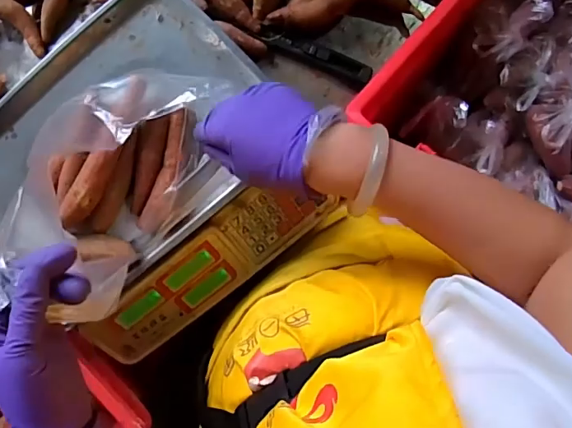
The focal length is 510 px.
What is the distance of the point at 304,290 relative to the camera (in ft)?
1.418

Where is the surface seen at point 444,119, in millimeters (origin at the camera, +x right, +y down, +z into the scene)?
(233, -134, 693)

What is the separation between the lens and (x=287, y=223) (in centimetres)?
57.3

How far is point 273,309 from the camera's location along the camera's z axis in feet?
1.387

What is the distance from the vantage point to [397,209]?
35.9cm

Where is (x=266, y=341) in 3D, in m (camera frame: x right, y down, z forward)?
(-0.013, 0.098, 0.386)

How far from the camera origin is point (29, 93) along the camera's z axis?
495 mm

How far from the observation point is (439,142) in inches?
27.96

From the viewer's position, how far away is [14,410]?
0.264 m

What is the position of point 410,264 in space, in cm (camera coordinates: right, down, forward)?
(11.0, 4.0, 43.0)

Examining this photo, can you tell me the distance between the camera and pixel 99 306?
32.8 centimetres

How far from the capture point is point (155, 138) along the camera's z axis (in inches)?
19.43
